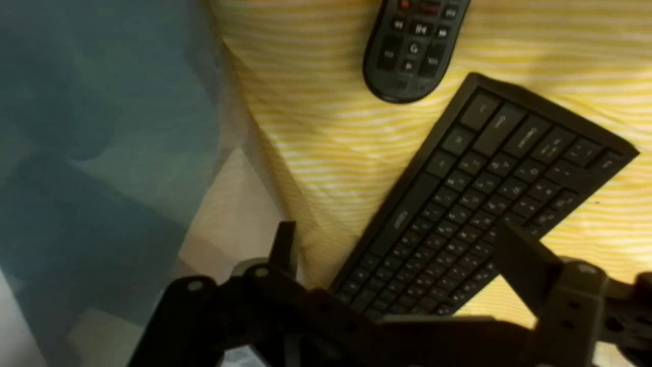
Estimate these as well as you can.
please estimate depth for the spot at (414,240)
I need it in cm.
33.8 centimeters
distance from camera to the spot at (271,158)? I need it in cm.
31.4 centimeters
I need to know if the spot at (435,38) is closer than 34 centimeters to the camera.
Yes
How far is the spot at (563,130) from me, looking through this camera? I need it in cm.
25.2 centimeters
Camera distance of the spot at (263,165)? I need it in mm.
316 millimeters
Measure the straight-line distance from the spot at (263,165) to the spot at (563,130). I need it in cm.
22.4 centimeters
